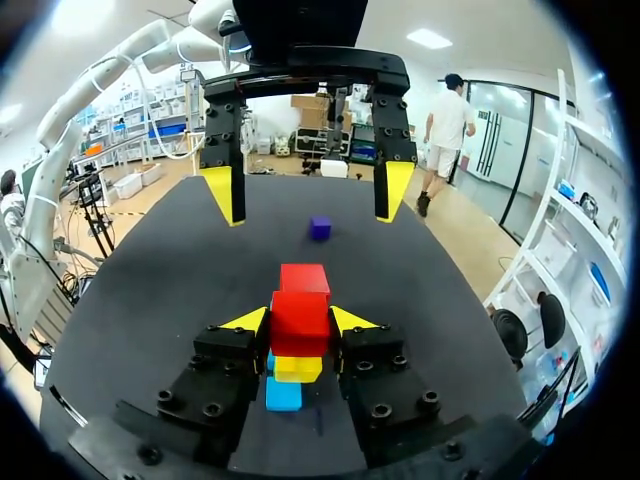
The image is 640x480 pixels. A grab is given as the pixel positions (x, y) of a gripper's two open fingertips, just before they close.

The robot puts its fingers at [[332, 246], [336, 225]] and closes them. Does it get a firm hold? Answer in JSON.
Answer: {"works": false, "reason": "slips"}

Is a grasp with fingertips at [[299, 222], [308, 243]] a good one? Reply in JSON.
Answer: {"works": false, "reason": "misses"}

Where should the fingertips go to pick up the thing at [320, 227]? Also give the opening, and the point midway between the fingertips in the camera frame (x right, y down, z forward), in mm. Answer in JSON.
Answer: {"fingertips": [[305, 231], [333, 231]], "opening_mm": 52, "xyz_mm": [23, -4, 384]}

